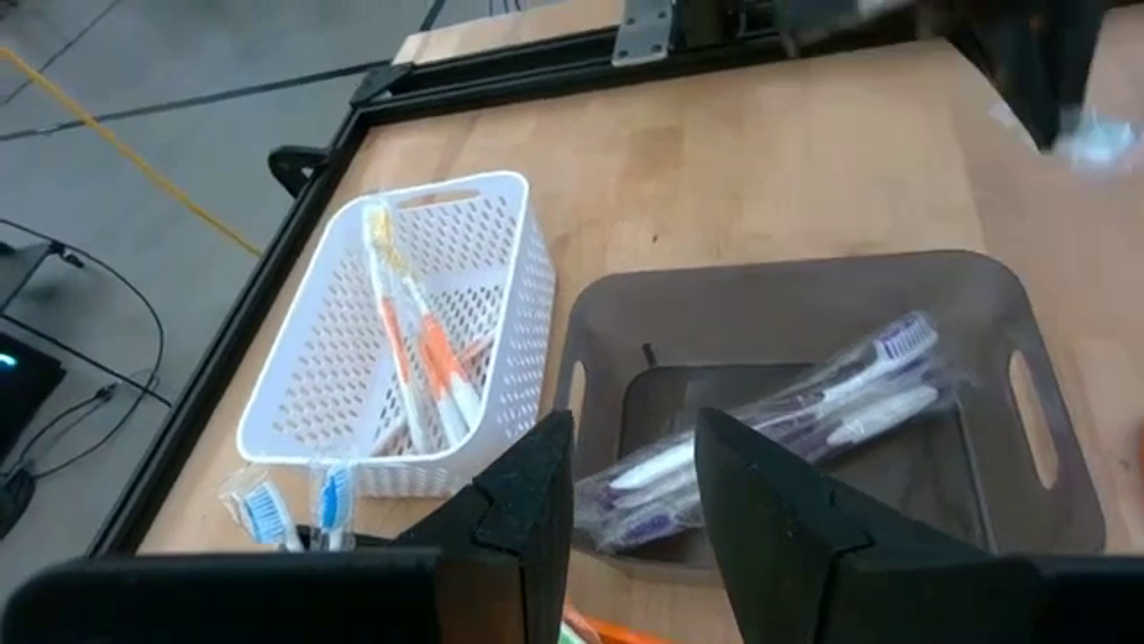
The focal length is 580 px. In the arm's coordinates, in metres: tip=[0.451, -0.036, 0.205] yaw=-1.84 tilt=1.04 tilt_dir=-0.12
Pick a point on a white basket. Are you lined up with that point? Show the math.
White basket: pixel (322, 358)
Going straight down, the gripper lands at: (715, 638)
Offset right in the picture ≈ -0.225 m
Offset up in the picture ≈ 0.167 m
Picture right, in the arm's axes = (cos(yaw), sin(yaw)) = (cos(-1.84), sin(-1.84)) = (-0.266, -0.964)
Picture up, in the arm's axes = (-sin(yaw), cos(yaw)) = (0.964, -0.266)
Move = offset right · picture right + offset up · picture up = -0.225 · (-0.266, -0.964) + 0.167 · (0.964, -0.266) = (0.221, 0.172) m
Goal = tip + move = (0.451, -0.036) + (0.221, 0.172) = (0.672, 0.136) m
Length of the move = √(0.221² + 0.172²) = 0.280 m
Lined up (within 0.02 m)? 0.280 ≥ 0.02, so no
